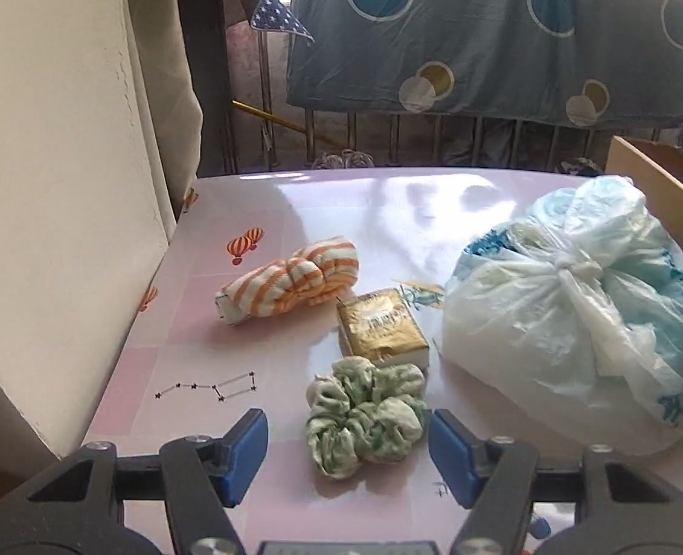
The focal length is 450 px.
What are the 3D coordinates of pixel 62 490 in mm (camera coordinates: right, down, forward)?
(-60, 44, 74)

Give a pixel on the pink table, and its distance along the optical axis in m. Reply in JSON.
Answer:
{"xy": [199, 361], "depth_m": 0.351}

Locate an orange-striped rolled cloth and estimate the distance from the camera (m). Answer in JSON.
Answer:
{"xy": [293, 281], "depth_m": 0.375}

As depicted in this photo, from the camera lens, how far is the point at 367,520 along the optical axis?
9.27 inches

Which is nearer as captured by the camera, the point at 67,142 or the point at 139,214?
the point at 67,142

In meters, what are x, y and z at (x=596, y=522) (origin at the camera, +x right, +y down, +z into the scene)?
(0.042, 0.039, 0.057)

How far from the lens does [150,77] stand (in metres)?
0.436

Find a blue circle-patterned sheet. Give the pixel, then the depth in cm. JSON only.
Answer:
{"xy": [513, 11], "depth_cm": 117.2}

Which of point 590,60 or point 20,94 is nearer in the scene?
point 20,94

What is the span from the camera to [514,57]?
1.267m

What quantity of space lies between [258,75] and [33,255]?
55.06 inches

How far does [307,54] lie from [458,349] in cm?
128.2

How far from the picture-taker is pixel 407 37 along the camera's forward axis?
50.04 inches

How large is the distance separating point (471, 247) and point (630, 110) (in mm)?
1411

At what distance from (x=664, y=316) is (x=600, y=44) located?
138.8 centimetres

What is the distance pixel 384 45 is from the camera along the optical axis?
1293 mm

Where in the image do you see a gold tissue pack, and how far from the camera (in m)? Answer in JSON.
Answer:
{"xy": [383, 331], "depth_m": 0.332}

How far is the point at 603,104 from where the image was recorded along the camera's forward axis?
51.19 inches

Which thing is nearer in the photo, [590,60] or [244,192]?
[244,192]

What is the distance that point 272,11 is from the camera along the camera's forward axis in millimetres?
775

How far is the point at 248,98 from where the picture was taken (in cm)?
152.0
